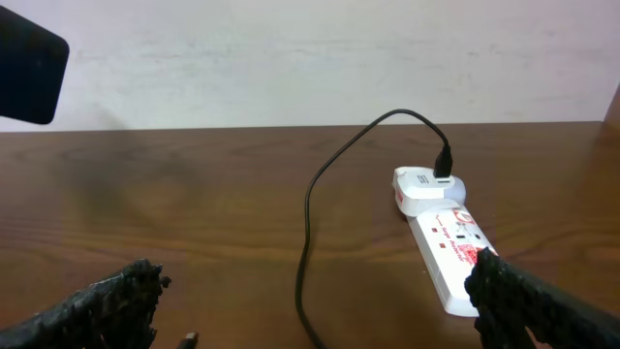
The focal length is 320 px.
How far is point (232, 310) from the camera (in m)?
0.276
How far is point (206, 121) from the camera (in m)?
0.612
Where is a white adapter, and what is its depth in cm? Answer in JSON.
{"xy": [450, 238], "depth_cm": 29.9}
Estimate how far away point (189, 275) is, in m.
0.312
